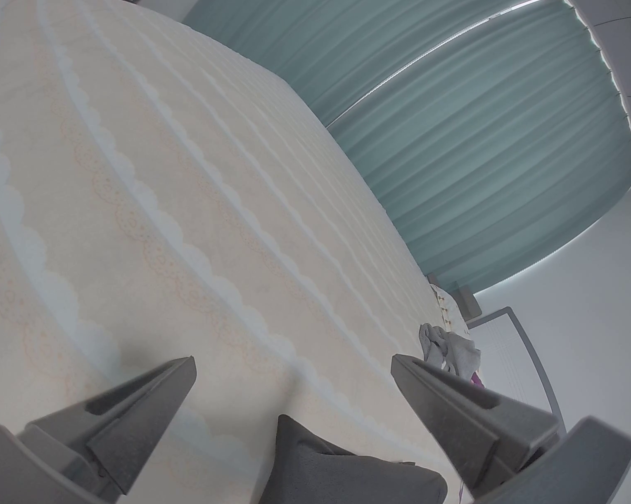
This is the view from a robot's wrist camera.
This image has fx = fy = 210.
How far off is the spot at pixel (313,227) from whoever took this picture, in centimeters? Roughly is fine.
28cm

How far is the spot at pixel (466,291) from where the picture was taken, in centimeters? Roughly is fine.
157cm

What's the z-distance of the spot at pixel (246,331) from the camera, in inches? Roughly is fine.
5in

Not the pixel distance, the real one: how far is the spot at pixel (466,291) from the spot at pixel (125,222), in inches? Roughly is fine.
80in

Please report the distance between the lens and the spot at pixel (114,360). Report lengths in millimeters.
63mm

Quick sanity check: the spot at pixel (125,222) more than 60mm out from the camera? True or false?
true

